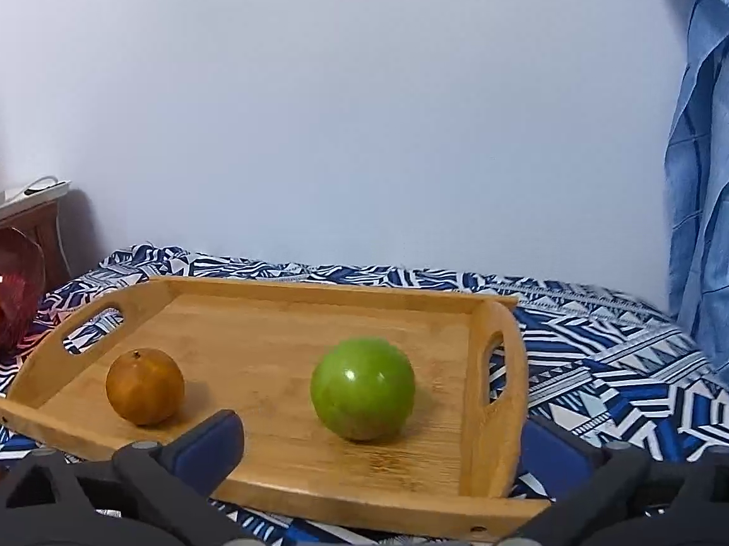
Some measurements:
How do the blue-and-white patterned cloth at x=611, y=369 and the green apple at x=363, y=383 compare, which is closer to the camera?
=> green apple
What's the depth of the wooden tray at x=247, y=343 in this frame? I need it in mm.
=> 376
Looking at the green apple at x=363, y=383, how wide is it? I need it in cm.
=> 5.8
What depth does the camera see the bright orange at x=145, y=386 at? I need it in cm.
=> 25.3
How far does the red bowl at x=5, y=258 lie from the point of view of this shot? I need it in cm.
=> 43.1
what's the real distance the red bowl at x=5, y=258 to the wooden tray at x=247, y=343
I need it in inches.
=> 14.2
